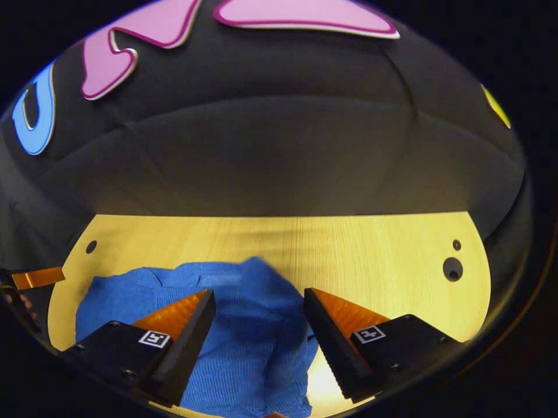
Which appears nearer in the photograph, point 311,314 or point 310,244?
point 311,314

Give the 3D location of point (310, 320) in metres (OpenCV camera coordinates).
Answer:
(0.028, 0.098, 0.121)

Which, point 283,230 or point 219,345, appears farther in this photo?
point 283,230

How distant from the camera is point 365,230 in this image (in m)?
0.299

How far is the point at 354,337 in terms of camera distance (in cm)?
6.8

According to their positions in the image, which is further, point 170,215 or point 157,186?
point 170,215

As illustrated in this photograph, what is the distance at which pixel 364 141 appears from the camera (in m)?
0.192

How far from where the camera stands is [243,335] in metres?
0.175

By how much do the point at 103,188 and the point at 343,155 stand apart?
48.6 centimetres

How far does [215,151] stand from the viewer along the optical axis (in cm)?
21.9

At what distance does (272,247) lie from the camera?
0.294 meters

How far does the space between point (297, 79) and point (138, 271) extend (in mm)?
406

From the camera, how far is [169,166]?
0.792 feet

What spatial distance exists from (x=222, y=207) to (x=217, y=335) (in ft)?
0.799

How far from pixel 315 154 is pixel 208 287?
247mm

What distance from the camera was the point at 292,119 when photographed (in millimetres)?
177

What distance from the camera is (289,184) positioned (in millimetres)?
268

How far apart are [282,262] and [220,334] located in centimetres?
15.1

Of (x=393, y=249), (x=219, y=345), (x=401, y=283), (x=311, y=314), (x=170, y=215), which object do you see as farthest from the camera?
(x=170, y=215)

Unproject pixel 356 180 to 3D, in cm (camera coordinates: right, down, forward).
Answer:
(11.4, -4.6, 25.2)

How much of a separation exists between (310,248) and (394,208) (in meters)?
0.182

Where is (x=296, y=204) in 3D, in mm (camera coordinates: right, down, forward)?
(29, -9, 306)

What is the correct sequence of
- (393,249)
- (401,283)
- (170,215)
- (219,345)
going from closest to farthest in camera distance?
(219,345)
(401,283)
(393,249)
(170,215)
